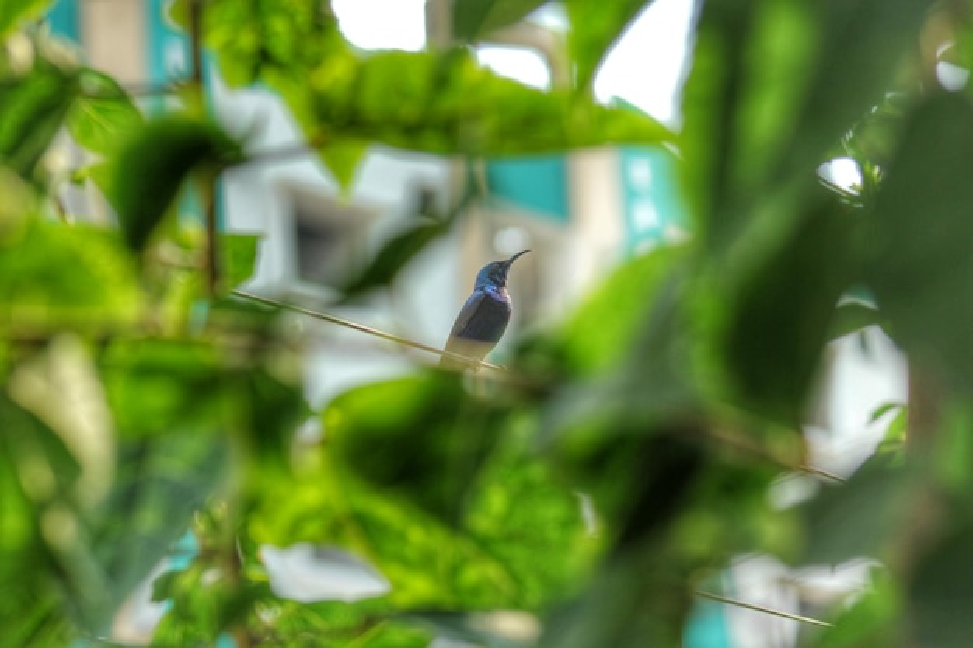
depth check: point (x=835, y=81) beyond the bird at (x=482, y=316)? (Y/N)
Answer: N
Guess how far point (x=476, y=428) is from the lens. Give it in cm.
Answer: 98.3 cm
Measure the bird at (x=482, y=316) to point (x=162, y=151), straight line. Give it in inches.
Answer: 19.9 in
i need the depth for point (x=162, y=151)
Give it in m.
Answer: 0.925 m
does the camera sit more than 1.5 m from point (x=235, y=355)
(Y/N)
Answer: N
